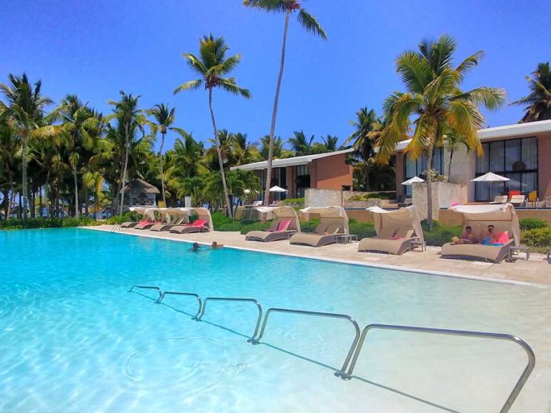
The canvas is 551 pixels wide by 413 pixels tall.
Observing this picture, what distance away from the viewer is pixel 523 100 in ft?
108

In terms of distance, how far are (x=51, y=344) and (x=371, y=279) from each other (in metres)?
6.74

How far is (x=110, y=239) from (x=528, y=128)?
75.5 feet

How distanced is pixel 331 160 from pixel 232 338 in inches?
1082

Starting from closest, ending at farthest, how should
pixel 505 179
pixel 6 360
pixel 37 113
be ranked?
pixel 6 360 → pixel 505 179 → pixel 37 113

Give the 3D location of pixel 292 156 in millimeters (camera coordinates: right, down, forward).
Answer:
(1913, -5842, 45782)

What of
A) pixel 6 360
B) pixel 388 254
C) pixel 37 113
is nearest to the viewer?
pixel 6 360

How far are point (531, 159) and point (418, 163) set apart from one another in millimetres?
6163

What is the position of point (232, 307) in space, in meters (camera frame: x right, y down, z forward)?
(-0.83, 1.90, 7.32)

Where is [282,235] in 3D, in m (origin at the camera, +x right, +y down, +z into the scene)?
(0.28, 1.28, 17.19)

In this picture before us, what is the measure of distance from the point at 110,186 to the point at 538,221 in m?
35.3

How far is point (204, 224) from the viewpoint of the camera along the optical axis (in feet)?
74.9

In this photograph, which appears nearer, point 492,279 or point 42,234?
point 492,279

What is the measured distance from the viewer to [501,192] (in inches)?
933

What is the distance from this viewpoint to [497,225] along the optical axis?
12.0 m

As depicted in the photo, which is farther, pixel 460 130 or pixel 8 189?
pixel 8 189

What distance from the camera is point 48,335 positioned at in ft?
19.0

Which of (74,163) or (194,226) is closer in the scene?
(194,226)

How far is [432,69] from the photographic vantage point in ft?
48.8

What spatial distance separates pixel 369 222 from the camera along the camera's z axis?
57.8 feet

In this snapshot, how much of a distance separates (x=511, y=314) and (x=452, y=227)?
337 inches

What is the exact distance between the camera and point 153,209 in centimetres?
2545

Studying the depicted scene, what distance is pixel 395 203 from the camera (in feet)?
79.2
